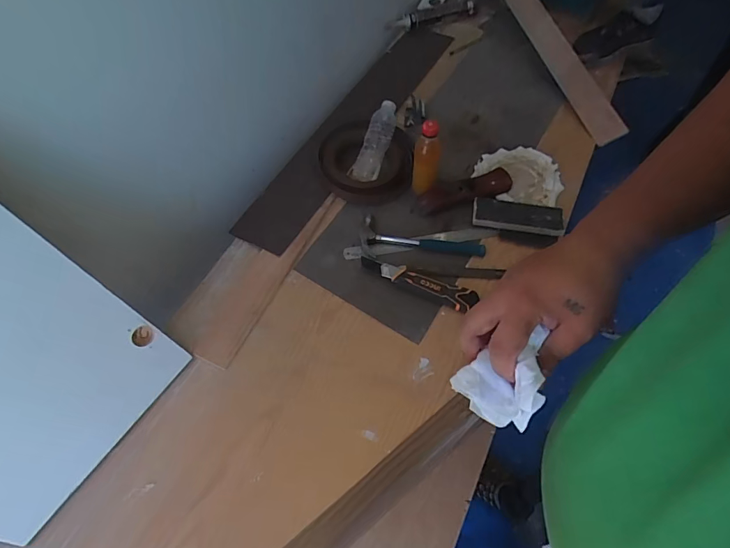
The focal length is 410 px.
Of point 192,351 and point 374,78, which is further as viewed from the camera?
point 374,78

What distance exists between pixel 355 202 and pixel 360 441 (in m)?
0.472

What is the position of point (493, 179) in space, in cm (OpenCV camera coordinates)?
(26.9, -19.9, 86.9)

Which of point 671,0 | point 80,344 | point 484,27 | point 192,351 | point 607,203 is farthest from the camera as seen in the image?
point 484,27

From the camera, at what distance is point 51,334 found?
1.962 ft

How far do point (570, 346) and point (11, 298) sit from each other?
0.686 meters

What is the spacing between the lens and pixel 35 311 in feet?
1.898

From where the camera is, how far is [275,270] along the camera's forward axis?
32.51 inches

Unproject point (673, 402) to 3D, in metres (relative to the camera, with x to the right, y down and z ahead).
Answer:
(0.166, 0.069, 0.223)

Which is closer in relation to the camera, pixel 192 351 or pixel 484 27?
pixel 192 351

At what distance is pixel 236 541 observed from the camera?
1.902 ft

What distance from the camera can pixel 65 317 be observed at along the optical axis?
0.599 metres

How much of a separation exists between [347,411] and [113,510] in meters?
0.380

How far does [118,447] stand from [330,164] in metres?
0.650

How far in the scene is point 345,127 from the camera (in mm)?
950

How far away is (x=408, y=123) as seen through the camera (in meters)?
1.022

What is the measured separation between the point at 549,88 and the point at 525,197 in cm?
37.2

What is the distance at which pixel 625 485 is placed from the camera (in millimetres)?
244

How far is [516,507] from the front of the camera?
1.020 m

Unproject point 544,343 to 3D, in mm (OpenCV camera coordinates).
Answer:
(143, 55, 331)

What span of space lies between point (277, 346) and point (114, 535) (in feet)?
1.176

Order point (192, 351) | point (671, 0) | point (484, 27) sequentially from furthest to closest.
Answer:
1. point (484, 27)
2. point (671, 0)
3. point (192, 351)

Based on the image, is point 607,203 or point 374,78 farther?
point 374,78
